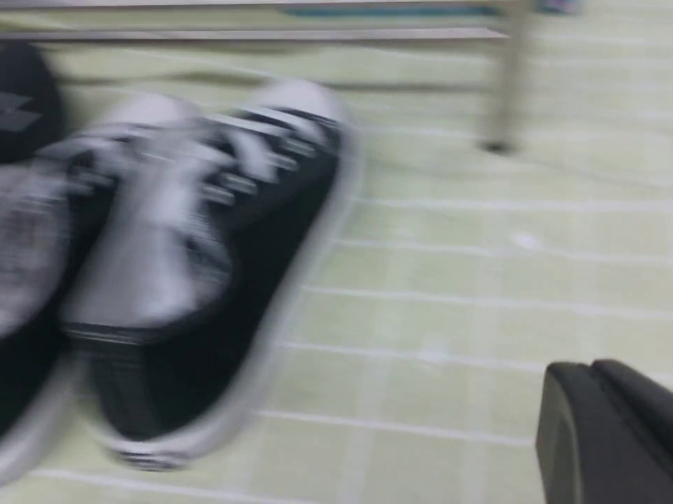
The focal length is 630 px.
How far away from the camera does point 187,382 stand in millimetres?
242

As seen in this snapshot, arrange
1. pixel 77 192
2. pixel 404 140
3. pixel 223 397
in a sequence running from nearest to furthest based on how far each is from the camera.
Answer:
pixel 223 397 → pixel 77 192 → pixel 404 140

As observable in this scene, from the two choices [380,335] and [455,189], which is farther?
[455,189]

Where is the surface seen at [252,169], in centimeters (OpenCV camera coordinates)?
(-4.3, -4.2, 32.6)

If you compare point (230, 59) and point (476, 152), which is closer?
point (476, 152)

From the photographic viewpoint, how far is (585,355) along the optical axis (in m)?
0.295

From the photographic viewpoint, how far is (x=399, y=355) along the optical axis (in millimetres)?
302

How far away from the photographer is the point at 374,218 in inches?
14.88

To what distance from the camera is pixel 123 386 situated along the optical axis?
0.745ft

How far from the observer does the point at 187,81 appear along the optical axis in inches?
20.53

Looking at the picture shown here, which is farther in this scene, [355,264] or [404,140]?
[404,140]

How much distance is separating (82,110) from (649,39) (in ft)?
1.479

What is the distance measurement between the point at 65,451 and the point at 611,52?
0.472 m

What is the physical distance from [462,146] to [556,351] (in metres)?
0.174

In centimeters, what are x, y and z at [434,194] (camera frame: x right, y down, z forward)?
(6.0, -3.5, 39.0)

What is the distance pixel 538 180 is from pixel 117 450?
11.02 inches

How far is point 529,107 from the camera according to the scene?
45.4 centimetres

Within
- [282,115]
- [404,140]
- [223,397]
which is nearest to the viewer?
[223,397]

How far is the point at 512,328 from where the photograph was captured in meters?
0.309

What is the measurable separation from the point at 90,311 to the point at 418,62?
0.354 m

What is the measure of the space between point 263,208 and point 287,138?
5.6cm

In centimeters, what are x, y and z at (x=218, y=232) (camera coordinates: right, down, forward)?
(-5.4, -0.9, 29.2)

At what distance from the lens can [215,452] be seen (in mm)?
269
